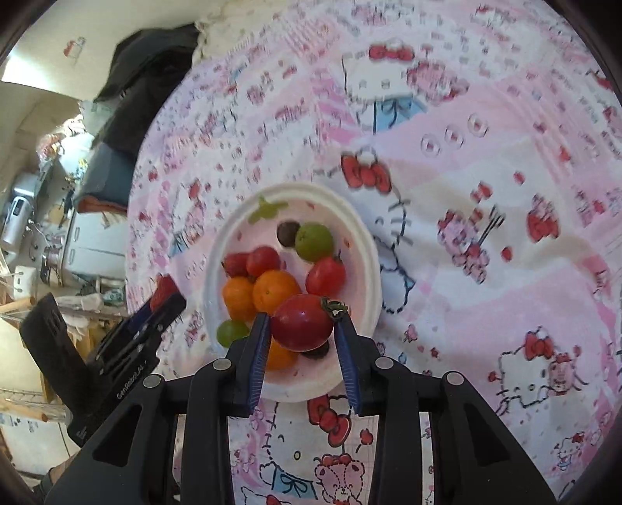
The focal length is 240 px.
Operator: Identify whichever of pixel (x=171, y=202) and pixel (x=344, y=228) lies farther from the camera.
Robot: Pixel (x=171, y=202)
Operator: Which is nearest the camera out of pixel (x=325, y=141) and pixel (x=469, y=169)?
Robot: Pixel (x=469, y=169)
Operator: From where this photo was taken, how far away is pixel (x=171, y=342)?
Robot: ~0.299 m
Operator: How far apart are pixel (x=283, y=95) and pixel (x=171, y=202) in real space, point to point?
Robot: ~0.253 m
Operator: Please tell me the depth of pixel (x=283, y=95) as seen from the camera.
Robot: ~0.263 m
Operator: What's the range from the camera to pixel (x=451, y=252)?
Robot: ~0.138 m
